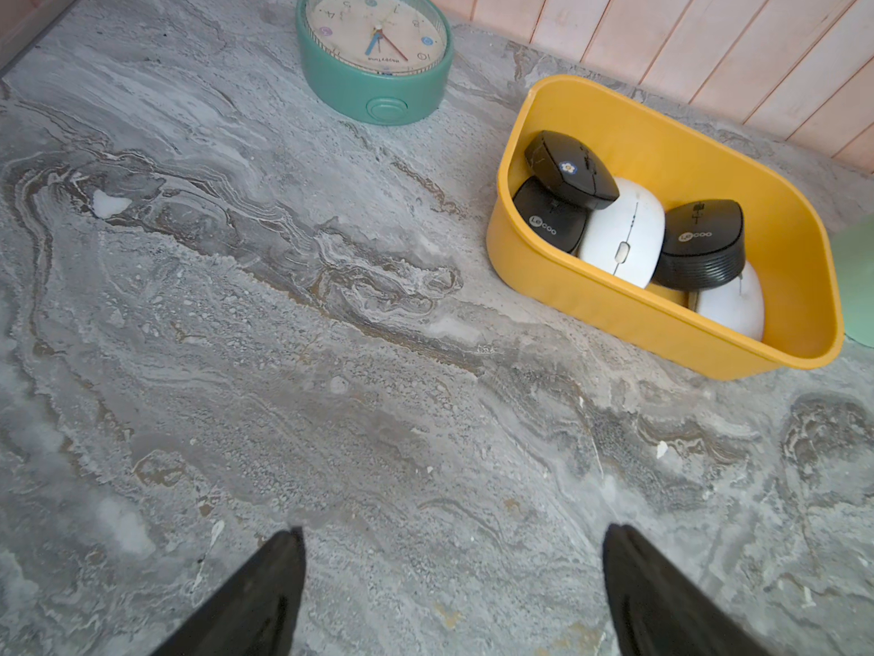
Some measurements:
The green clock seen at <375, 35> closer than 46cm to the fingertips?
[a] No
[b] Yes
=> [b] Yes
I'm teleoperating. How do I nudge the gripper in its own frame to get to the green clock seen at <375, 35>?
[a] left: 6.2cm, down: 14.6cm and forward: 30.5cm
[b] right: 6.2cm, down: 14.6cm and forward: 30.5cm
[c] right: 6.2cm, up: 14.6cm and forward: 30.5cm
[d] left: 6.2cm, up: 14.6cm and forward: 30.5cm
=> [d] left: 6.2cm, up: 14.6cm and forward: 30.5cm
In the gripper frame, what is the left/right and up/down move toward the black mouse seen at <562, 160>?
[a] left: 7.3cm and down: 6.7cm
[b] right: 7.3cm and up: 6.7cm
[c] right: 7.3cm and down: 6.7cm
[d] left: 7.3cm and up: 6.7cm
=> [b] right: 7.3cm and up: 6.7cm
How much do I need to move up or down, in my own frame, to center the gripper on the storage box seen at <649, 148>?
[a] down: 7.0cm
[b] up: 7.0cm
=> [b] up: 7.0cm
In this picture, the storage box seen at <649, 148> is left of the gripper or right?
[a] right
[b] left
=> [a] right
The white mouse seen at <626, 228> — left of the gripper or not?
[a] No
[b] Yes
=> [a] No
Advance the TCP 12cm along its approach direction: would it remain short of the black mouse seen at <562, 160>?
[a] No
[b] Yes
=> [b] Yes
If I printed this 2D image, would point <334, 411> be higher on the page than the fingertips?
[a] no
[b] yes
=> [b] yes
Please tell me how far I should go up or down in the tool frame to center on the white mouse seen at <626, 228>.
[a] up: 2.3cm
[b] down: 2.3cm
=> [a] up: 2.3cm
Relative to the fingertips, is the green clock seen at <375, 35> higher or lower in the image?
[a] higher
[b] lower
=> [a] higher
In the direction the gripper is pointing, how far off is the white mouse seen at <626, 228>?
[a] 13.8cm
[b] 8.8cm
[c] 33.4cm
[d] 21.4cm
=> [d] 21.4cm
